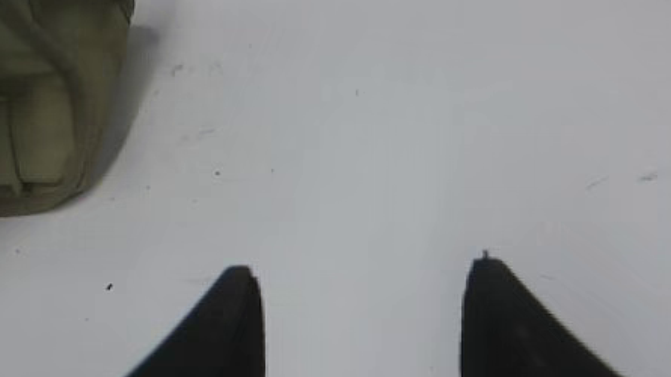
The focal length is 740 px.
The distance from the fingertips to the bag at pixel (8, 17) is 289 millimetres.
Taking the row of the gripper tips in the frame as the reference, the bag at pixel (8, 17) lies above it.
